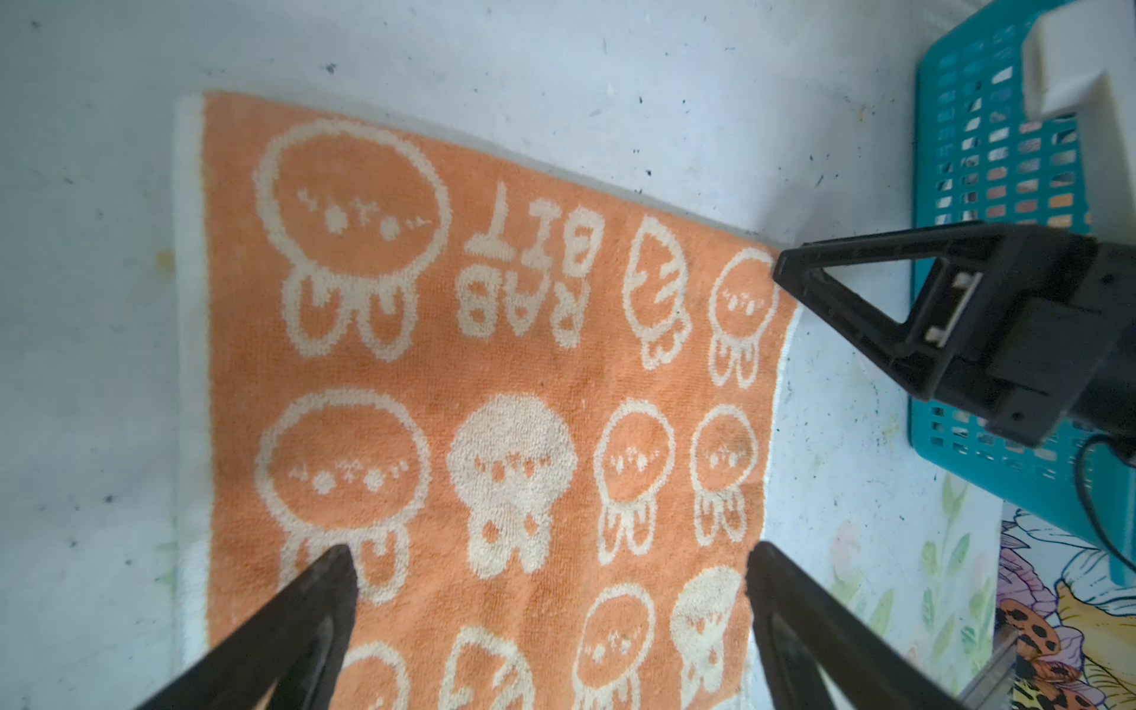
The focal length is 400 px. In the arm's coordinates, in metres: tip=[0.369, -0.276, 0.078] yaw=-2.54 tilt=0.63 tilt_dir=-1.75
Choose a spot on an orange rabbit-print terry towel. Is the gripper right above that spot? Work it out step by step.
Orange rabbit-print terry towel: pixel (483, 353)
Spot straight below the gripper: (473, 480)
Offset right in the picture ≈ 0.004 m
Offset up in the picture ≈ 0.045 m
Picture right, in the arm's axes = (cos(yaw), sin(yaw)) = (cos(-2.54), sin(-2.54)) = (-0.824, -0.566)
Picture up, in the arm's axes = (-sin(yaw), cos(yaw)) = (0.566, -0.824)
Move = offset right · picture right + offset up · picture up = 0.004 · (-0.824, -0.566) + 0.045 · (0.566, -0.824) = (0.022, -0.039) m
Goal = tip + move = (0.369, -0.276) + (0.022, -0.039) = (0.391, -0.315) m
Distance to move = √(0.022² + (-0.039)²) = 0.045 m
Lined up (within 0.02 m)? 0.045 ≥ 0.02, so no
